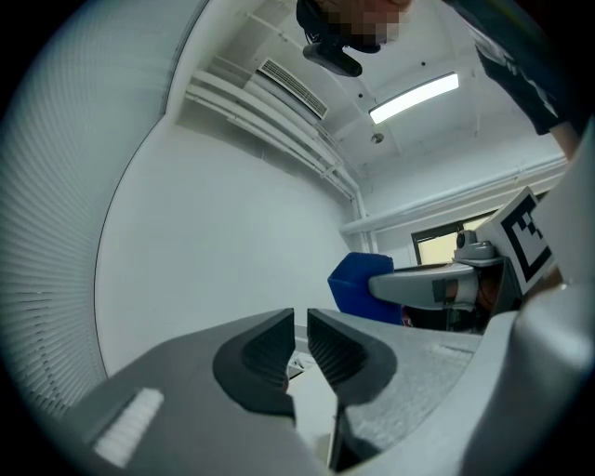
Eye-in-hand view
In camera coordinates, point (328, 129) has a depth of 201 cm.
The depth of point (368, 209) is 269 cm.
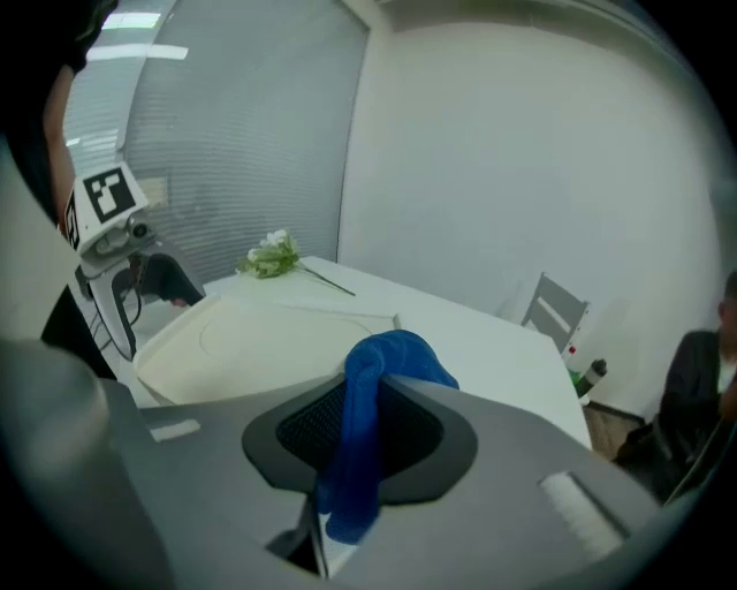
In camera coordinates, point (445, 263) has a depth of 100 cm.
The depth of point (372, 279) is 51 cm.
